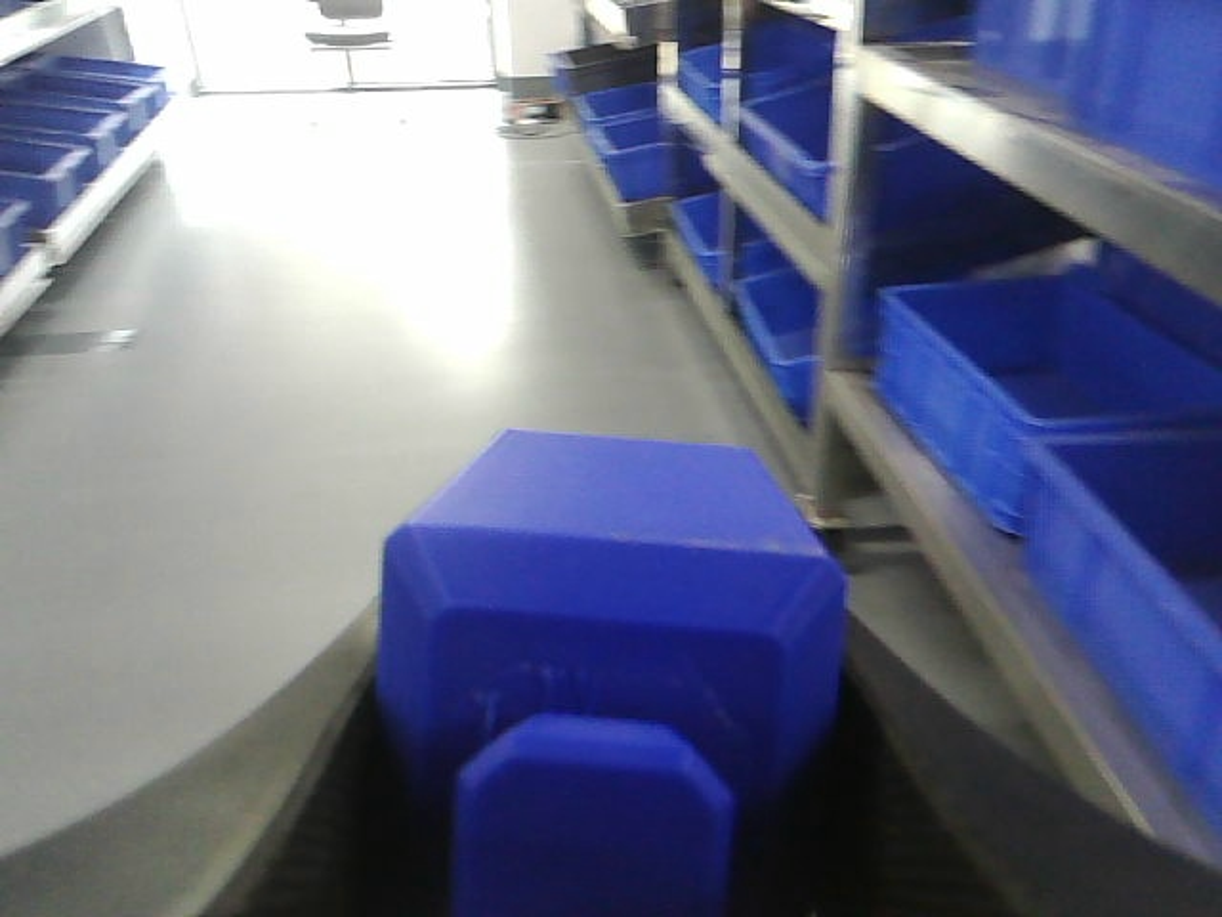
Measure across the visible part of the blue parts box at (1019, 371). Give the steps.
True size ≈ 33.3 cm
Opposite edges: (914, 432), (1126, 311)
Size in pixels = √((1126 − 914)² + (432 − 311)²) = 244 px
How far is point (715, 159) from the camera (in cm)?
220.5
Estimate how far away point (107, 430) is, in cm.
218.4
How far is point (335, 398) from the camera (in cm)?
229.7
